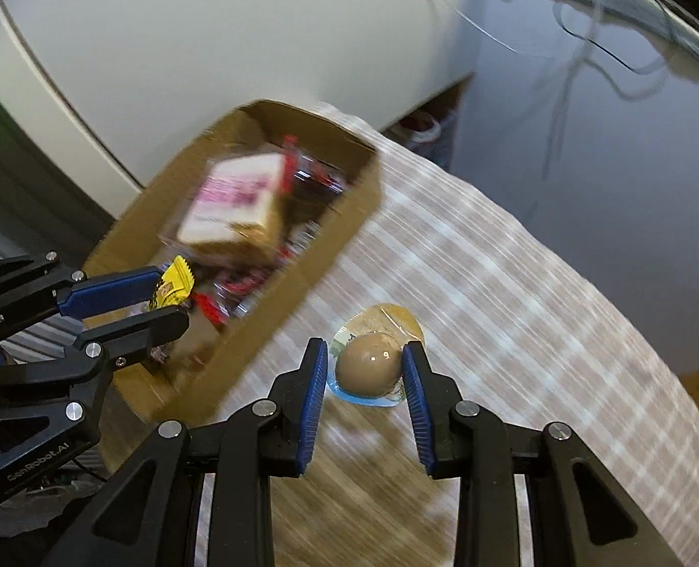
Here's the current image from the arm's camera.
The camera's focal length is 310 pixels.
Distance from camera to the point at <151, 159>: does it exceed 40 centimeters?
no
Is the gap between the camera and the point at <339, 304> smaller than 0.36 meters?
yes
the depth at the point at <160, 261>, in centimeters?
About 27.1 centimeters.
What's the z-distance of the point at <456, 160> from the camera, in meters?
Maybe 0.789 meters.
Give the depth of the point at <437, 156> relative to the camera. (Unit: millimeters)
741 millimeters.
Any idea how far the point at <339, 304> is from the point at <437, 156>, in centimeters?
I'd say 65.2 centimeters.
